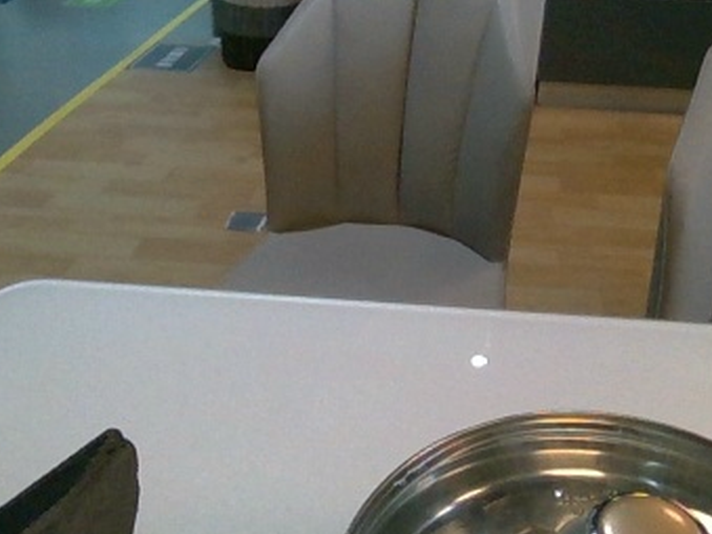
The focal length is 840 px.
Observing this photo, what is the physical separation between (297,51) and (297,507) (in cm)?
102.3

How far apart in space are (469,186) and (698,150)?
477 millimetres

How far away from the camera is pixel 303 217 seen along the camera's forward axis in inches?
62.94

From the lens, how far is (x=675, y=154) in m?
1.10

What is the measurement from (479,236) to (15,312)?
2.912ft

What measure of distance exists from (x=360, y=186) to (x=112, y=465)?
4.979 feet

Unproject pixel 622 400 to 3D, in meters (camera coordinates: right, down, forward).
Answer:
(0.220, 0.110, 0.678)

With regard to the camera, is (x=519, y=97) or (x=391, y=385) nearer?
(x=391, y=385)

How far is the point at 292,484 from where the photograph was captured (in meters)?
0.60

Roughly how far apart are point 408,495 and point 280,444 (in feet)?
0.88

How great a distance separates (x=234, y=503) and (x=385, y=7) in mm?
1081

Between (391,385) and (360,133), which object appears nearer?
(391,385)

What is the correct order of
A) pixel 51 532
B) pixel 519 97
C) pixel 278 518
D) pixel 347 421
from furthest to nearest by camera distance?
pixel 519 97 > pixel 347 421 > pixel 278 518 > pixel 51 532

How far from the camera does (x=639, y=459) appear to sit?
0.40 metres

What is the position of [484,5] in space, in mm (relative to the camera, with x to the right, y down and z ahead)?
(213, -431, 1387)

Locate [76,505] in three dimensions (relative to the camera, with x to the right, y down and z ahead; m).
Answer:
(-0.028, 0.024, 0.085)

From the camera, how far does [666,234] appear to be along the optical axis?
111.0 cm

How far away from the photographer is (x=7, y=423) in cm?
65.7

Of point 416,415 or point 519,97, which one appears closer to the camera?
point 416,415

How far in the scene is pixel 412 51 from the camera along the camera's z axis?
148.0 cm

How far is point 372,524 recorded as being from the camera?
1.209 feet

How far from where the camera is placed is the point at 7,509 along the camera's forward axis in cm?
8.4

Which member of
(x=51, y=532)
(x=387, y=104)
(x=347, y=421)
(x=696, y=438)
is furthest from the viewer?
(x=387, y=104)
